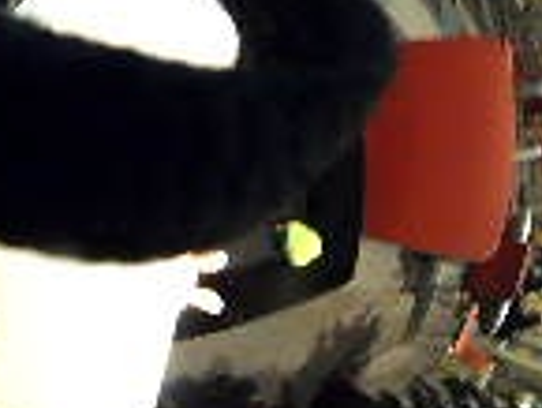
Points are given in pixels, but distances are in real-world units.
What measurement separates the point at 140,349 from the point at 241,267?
0.35m

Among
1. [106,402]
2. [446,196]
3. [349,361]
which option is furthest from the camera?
[349,361]

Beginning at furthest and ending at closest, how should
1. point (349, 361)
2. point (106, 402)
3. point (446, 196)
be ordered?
point (349, 361) → point (446, 196) → point (106, 402)

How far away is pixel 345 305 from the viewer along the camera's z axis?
1690 millimetres

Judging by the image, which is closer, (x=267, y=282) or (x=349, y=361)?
(x=267, y=282)

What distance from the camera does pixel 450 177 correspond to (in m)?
0.42

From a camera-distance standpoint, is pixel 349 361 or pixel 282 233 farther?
pixel 349 361

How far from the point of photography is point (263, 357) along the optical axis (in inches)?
53.69

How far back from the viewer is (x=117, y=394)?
12.0cm

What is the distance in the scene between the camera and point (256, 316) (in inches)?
14.52

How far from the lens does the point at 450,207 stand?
41.8cm

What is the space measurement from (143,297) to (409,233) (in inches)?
17.62

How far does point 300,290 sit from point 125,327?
35.3 centimetres

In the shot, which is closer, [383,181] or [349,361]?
[383,181]

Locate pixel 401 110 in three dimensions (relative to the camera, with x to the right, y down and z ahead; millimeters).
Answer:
(230, -152, 461)

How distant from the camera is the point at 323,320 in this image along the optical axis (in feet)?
5.20

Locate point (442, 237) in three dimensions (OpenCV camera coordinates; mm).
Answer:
(273, 56, 425)

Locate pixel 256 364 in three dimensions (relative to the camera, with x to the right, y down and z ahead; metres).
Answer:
(-0.040, 0.813, 1.344)

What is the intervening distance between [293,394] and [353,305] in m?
0.65

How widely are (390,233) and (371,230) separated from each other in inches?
1.36

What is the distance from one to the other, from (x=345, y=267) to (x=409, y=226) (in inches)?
4.89

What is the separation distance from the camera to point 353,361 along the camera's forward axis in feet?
6.23

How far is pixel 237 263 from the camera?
470mm
